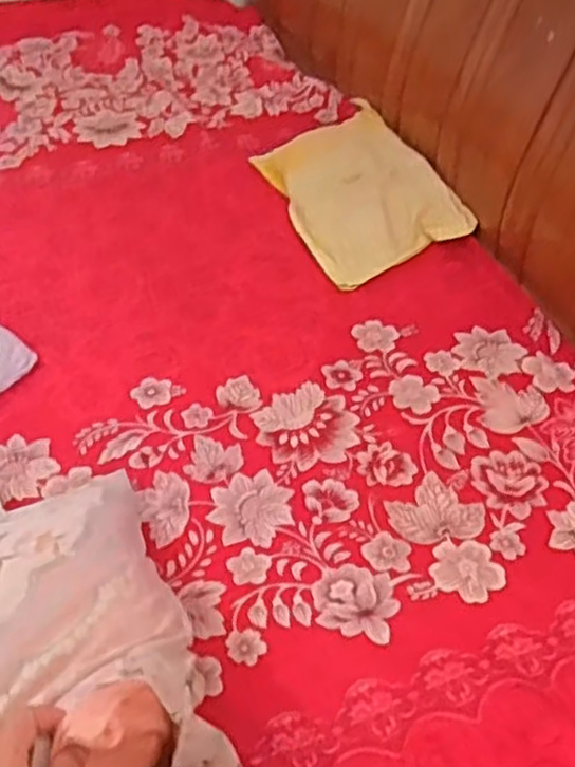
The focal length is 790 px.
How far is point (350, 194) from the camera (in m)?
1.19
